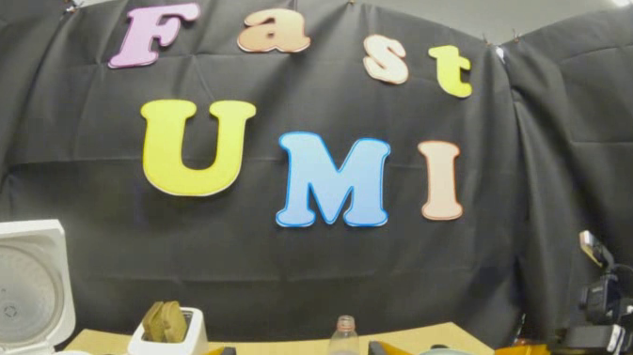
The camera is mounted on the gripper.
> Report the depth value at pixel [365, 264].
0.96 meters.
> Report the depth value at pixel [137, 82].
0.83 meters.
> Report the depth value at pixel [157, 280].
0.78 meters.
